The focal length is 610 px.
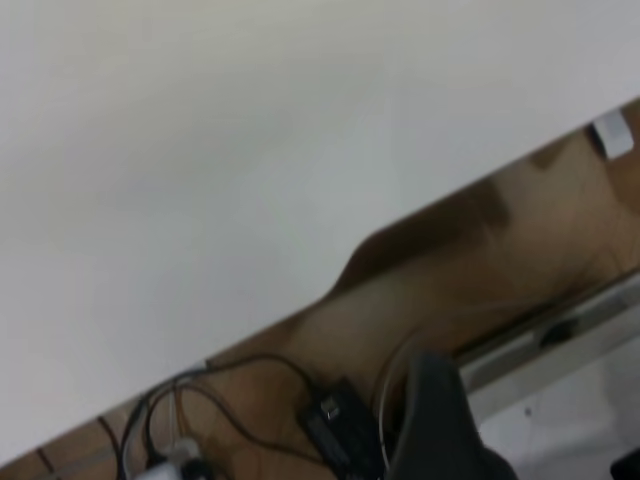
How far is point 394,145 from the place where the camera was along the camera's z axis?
449 mm

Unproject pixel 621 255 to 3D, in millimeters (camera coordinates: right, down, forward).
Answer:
(478, 13, 1004)

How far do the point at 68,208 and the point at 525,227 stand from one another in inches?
29.95

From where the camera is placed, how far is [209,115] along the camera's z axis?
449 millimetres

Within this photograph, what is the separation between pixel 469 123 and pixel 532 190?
23.68 inches

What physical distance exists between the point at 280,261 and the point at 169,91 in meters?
0.149

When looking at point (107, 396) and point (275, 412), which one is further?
point (275, 412)

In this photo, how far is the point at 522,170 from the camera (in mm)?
1007

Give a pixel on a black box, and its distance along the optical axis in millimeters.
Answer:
(335, 431), 938 millimeters

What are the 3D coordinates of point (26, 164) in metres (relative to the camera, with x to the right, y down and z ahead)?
(-0.215, -0.059, 0.443)

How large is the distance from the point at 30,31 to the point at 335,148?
0.240 metres

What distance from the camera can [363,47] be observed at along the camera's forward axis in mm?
456

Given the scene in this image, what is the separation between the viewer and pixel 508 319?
988 mm

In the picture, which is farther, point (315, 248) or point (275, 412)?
point (275, 412)

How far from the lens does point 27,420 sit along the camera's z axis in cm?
42.4

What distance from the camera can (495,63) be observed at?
45.7 centimetres

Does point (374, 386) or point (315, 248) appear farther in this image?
point (374, 386)

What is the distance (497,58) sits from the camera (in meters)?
0.457
